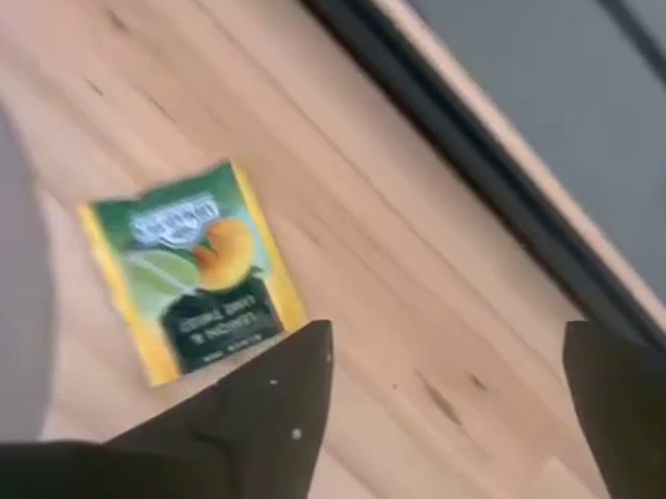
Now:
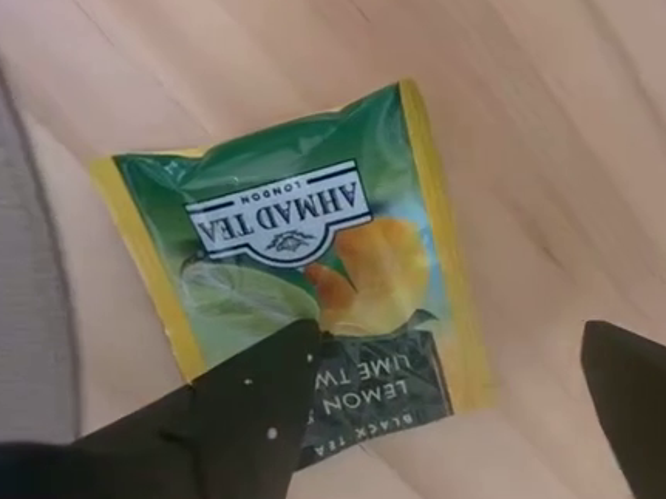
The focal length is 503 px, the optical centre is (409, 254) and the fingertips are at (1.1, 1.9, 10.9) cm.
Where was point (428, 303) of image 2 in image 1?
[257, 261]
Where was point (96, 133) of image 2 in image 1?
[76, 192]
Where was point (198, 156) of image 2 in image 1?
[133, 198]
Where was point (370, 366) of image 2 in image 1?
[231, 305]
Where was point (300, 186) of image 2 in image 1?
[186, 205]
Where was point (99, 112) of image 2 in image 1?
[78, 183]
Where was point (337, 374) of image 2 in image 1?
[213, 313]
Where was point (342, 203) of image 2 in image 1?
[207, 212]
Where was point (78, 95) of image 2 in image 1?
[67, 175]
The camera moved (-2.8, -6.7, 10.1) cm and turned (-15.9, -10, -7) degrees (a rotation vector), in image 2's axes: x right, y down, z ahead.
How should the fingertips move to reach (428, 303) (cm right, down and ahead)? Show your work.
Same point in image 1: (257, 261)
Lens distortion: small
With the camera's turn undone = (257, 261) rotated by (15.9, 10, 7) degrees = (354, 107)
Shift in y = 107 - 303 = -196 px
Pixels from centre = 107 - 254 = -147 px
Depth = (focal length * move down - pixels from centre * move ahead) / shift = (503 * (-6.7) - (-147) * 10.1) / (-196) = (-3370.1 - (-1484.7)) / (-196) = -1885.4 / (-196) = 9.6 cm
Right of the camera = (x - centre x) * depth / focal length = (428 - 409) * 9.6 / 503 = 0.4 cm
Down from the camera = (y - centre y) * depth / focal length = (303 - 254) * 9.6 / 503 = 0.9 cm
Offset = (right, down, depth) - fingertips = (0.4, 0.9, 9.6) - (1.1, 1.9, 10.9) = (-0.7, -1.0, -1.3) cm
Between the fingers? maybe
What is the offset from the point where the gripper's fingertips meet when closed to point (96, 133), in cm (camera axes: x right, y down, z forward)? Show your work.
Same point in image 1: (76, 192)
Lens distortion: small
With the camera's turn undone = (76, 192) rotated by (15.9, 10, 7) degrees = (187, 19)
Shift in y = 19 - 133 = -114 px
Pixels from centre = 19 - 254 = -235 px
Depth = (focal length * move down - pixels from centre * move ahead) / shift = (503 * (-6.7) - (-235) * 10.1) / (-114) = (-3370.1 - (-2373.5)) / (-114) = -996.6 / (-114) = 8.7 cm
Right of the camera = (x - centre x) * depth / focal length = (96 - 409) * 8.7 / 503 = -5.4 cm
Down from the camera = (y - centre y) * depth / focal length = (133 - 254) * 8.7 / 503 = -2.1 cm
Offset = (right, down, depth) - fingertips = (-5.4, -2.1, 8.7) - (1.1, 1.9, 10.9) = (-6.5, -4.0, -2.2) cm
Between the fingers? no
